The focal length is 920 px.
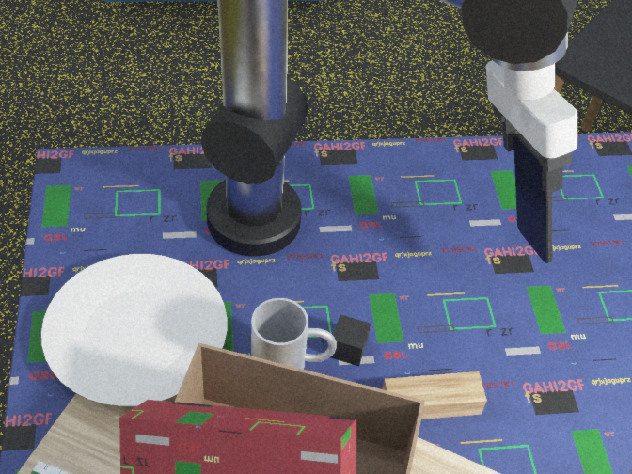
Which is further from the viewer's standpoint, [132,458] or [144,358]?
[144,358]

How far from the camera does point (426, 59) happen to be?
2.69 m

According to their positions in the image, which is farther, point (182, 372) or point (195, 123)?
point (195, 123)

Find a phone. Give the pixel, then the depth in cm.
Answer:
(532,199), 107.4 cm

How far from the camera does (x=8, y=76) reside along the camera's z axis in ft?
8.28

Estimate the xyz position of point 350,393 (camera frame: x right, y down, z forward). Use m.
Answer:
(0.038, 0.175, 1.024)

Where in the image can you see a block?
(443, 393)

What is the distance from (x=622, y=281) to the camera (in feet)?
4.21

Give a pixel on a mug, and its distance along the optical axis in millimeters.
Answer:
(285, 328), 1150 millimeters

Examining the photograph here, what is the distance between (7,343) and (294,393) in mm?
1128

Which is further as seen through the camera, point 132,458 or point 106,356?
point 106,356

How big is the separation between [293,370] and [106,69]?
1762 mm

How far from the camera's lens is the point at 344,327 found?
3.788 ft

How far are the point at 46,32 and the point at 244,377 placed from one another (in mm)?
1898

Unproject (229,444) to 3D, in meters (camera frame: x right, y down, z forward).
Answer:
(-0.077, 0.183, 0.811)

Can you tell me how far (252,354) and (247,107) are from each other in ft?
0.98

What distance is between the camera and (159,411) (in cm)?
85.5

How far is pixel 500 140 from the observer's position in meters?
1.45

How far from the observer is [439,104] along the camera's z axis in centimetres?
256.5

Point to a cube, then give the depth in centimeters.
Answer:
[350, 339], 114.3 centimeters

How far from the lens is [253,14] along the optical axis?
99.1 cm
